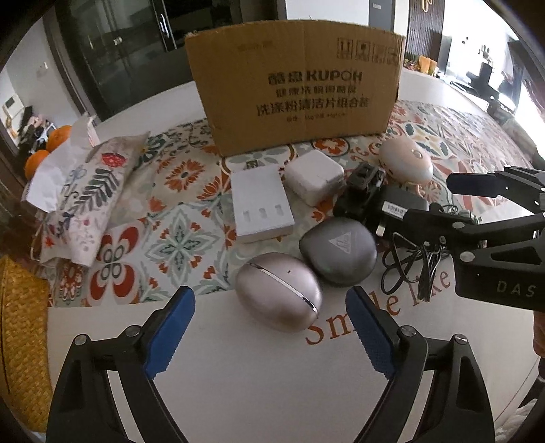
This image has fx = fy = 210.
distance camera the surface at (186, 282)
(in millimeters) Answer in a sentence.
Looking through the camera, the surface at (186, 282) is about 165 millimeters away.
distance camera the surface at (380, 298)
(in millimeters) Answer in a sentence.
Looking through the camera, the surface at (380, 298) is about 142 millimeters away.
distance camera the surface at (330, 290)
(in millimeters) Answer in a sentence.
Looking through the camera, the surface at (330, 290) is about 151 millimeters away.
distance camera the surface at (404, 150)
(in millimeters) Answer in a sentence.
Looking through the camera, the surface at (404, 150) is about 178 millimeters away.
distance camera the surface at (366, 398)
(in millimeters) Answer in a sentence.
Looking through the camera, the surface at (366, 398) is about 105 millimeters away.
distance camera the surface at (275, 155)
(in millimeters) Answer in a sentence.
Looking through the camera, the surface at (275, 155) is about 230 millimeters away.
